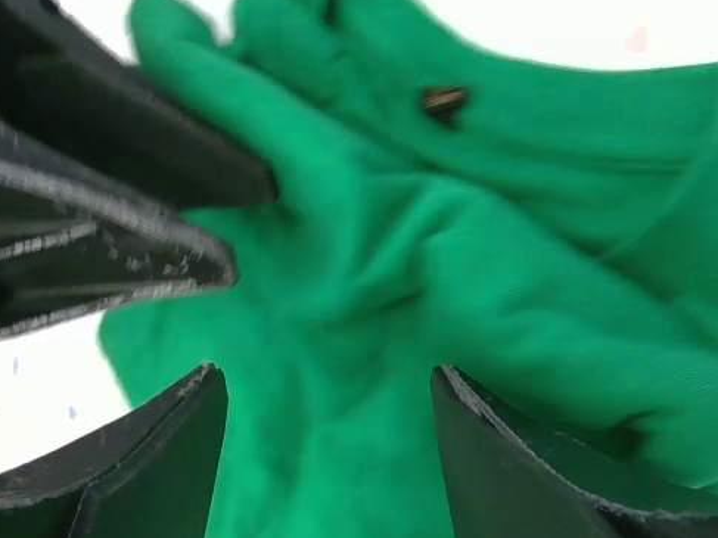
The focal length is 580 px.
- Is the green shirt at [512, 239] less than 20 centimeters out from the lens? Write 1 for yes and 0 for no.
- 1
- How far is the spot at [705, 286] from where the picture was taken?
- about 13.5 centimeters
- What depth would a depth sensor at the camera report for the spot at [689, 86]?
- about 14.8 centimeters
- I need the actual distance from the green shirt at [512, 239] to the spot at [705, 286], not the on-screen one.
- about 4.5 centimeters
